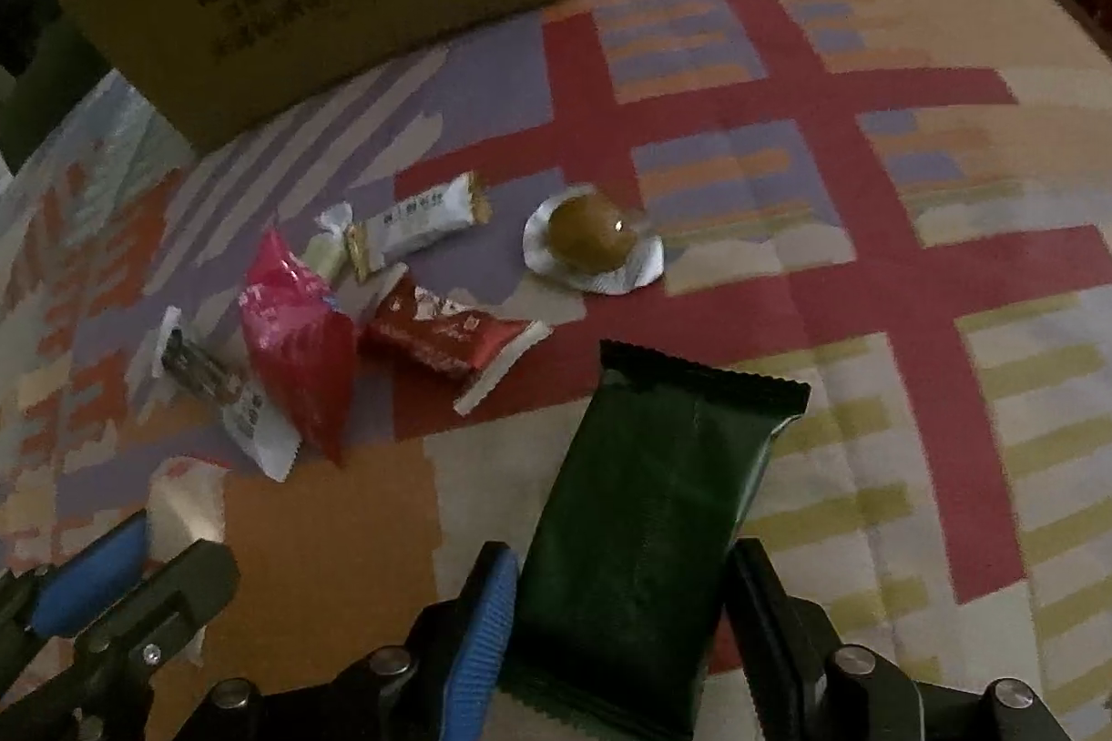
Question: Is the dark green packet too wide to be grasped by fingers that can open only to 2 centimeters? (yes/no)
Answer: yes

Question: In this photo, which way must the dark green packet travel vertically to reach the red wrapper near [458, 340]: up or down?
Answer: up

